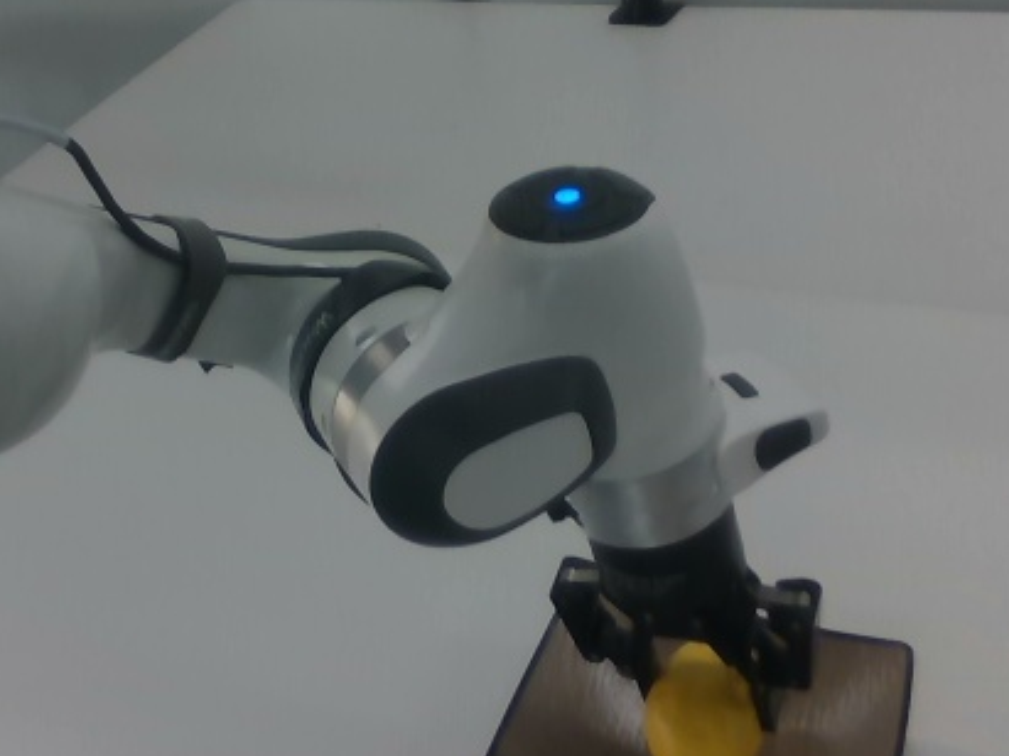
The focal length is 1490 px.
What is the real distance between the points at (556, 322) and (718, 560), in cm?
18.4
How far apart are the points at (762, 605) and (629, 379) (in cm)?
18.8
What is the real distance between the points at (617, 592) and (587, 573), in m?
0.056
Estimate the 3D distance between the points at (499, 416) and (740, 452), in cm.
14.8
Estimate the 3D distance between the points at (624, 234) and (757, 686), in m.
0.306
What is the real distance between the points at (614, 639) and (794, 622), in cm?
11.7
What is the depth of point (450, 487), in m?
0.620
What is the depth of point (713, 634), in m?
0.765
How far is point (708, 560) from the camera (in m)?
0.723
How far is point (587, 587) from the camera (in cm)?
80.5
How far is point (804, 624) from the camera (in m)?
0.742
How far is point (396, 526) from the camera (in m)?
0.643
